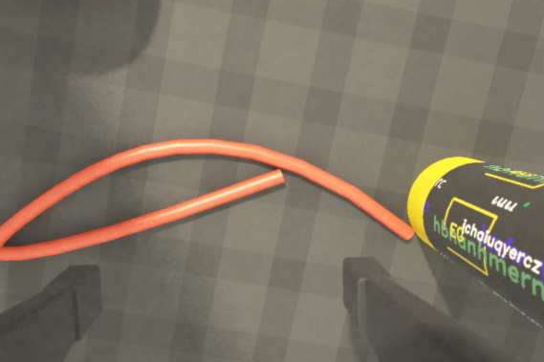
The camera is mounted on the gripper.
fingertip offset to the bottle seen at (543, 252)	3.5 inches to the right; 0.5 inches up; 0.4 inches back
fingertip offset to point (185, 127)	0.8 inches to the left; 1.8 inches up; 2.5 inches forward
